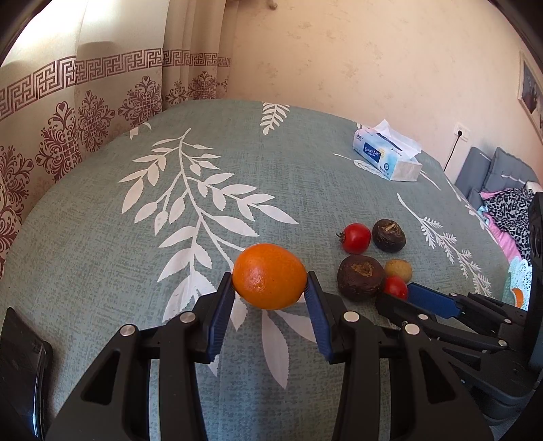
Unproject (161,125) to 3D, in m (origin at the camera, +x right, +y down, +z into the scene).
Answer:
(-0.209, -0.190, 0.332)

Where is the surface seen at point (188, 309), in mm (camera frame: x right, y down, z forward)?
(-55, 58, 126)

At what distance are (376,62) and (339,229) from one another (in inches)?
44.04

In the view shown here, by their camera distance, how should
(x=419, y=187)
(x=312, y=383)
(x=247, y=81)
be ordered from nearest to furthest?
1. (x=312, y=383)
2. (x=419, y=187)
3. (x=247, y=81)

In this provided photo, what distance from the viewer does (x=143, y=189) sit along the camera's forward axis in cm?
19.8

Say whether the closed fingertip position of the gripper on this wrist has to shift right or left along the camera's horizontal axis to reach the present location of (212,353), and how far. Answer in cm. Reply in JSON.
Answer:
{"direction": "left", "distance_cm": 2.1}

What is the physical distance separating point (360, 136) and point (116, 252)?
1.389 feet

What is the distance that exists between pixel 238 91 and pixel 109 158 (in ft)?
2.997

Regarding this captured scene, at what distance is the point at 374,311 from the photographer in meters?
0.142

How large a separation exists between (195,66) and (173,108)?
28.9cm

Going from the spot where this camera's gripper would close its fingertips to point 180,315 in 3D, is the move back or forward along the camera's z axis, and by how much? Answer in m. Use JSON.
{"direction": "back", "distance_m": 0.054}

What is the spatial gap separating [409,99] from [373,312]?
1.269m

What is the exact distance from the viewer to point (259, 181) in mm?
243

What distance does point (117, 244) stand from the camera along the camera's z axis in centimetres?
14.6

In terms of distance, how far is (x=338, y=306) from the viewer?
0.086 meters

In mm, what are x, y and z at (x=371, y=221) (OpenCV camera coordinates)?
(120, -3, 225)

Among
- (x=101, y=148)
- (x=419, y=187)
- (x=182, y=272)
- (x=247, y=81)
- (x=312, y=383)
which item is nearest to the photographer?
(x=312, y=383)

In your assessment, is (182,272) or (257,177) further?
(257,177)

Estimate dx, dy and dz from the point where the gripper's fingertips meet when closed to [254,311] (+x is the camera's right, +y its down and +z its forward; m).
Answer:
(-0.010, 0.025, 0.003)

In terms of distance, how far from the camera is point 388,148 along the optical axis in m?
0.309

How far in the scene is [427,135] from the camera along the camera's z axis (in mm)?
952

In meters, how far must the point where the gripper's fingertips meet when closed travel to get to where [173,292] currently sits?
0.069

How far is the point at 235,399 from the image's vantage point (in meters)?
0.087

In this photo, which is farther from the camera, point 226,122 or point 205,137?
point 226,122

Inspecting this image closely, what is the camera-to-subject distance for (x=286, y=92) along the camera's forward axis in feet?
2.999

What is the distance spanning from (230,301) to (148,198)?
0.153 m

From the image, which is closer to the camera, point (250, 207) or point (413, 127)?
point (250, 207)
